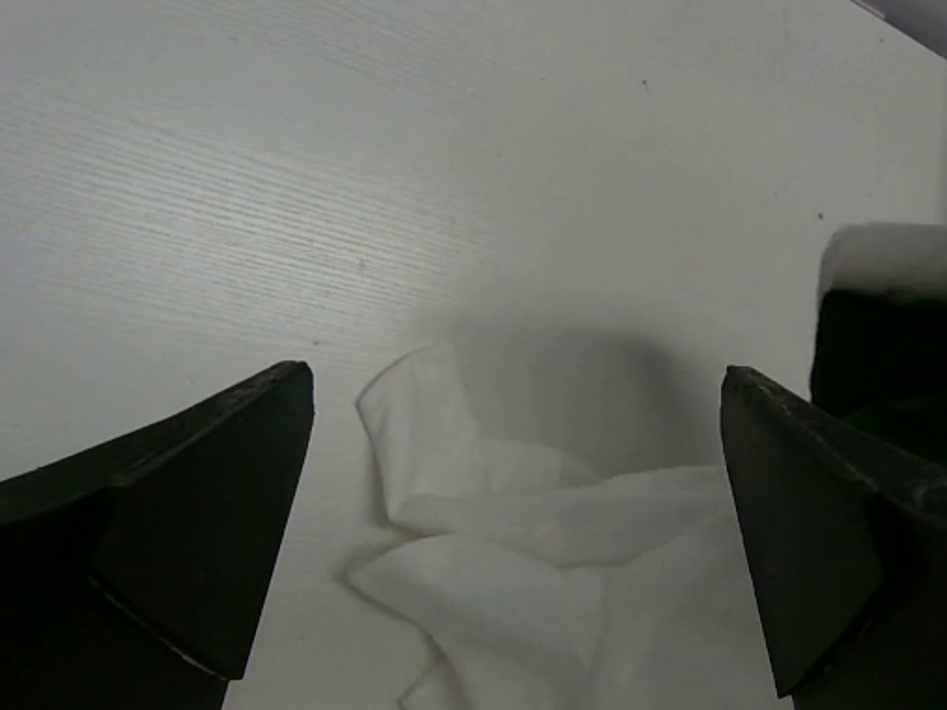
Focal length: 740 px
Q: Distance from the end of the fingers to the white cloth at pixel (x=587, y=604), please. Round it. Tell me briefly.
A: My estimate: 0.31 m.
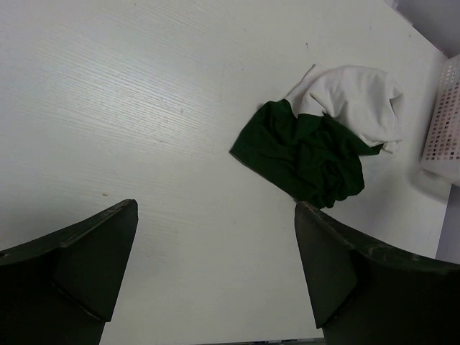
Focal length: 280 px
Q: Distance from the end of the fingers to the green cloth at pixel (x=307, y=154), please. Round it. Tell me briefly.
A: My estimate: 0.35 m.
